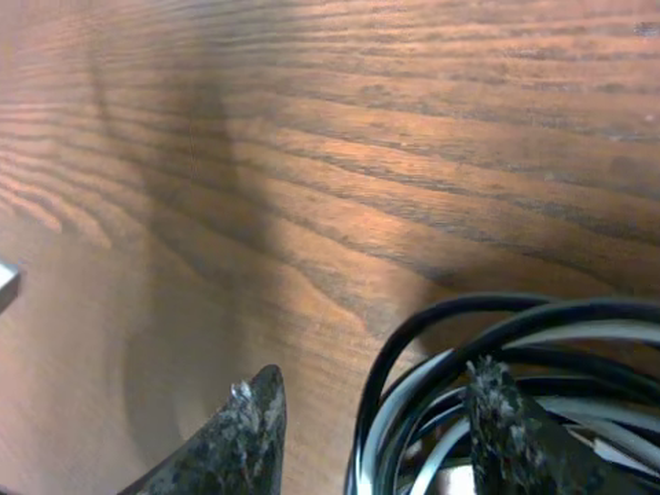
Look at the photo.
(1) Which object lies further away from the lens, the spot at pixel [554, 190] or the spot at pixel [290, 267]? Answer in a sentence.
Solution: Given the spot at pixel [554, 190] and the spot at pixel [290, 267], the farther one from the lens is the spot at pixel [290, 267].
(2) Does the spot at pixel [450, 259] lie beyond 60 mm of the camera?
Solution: Yes.
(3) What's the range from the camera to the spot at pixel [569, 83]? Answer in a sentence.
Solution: The camera is separated from the spot at pixel [569, 83] by 111 mm.
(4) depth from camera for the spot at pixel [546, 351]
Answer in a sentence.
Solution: The spot at pixel [546, 351] is at a depth of 99 mm.
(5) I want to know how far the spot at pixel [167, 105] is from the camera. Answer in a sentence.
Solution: The spot at pixel [167, 105] is at a depth of 228 mm.
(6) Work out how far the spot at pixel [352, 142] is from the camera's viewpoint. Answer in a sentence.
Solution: The image puts the spot at pixel [352, 142] at a depth of 153 mm.
